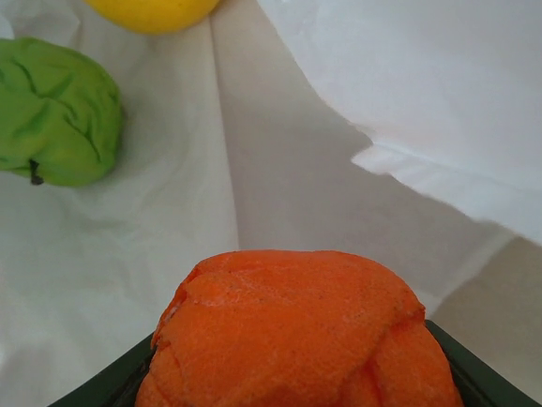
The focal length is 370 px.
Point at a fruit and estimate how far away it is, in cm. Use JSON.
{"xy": [288, 346], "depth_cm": 6.5}
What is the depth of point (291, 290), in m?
0.073
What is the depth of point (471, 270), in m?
0.141
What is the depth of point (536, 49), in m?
0.147
